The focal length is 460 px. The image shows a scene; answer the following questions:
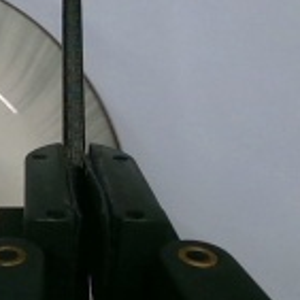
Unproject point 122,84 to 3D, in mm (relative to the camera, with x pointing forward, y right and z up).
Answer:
(188, -12, 26)

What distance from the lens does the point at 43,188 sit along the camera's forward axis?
85 millimetres

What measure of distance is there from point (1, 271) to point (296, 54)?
0.606 feet

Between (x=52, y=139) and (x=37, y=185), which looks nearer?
(x=37, y=185)

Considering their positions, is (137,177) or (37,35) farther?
(37,35)

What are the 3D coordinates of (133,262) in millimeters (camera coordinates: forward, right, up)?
(78, -3, -19)

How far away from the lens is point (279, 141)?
0.196m

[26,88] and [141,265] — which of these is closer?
[141,265]

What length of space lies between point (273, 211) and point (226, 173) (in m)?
0.021

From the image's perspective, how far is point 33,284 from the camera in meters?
0.063

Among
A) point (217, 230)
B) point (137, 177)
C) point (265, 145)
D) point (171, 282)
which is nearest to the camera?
point (171, 282)

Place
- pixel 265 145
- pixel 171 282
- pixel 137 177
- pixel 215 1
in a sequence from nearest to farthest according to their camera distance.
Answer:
pixel 171 282 < pixel 137 177 < pixel 265 145 < pixel 215 1

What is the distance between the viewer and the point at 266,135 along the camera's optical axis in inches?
7.70

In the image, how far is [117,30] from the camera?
0.656ft

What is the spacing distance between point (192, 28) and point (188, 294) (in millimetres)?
162

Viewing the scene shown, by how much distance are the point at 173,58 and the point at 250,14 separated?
46 mm

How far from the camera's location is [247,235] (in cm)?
17.4

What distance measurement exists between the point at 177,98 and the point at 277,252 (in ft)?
0.220

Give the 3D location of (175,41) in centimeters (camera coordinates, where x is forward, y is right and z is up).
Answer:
(20.5, 1.0, 4.6)

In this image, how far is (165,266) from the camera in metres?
0.072

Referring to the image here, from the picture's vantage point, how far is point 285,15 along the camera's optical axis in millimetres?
229

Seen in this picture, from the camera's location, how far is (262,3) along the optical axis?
0.228 m

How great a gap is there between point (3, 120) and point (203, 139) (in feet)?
0.255
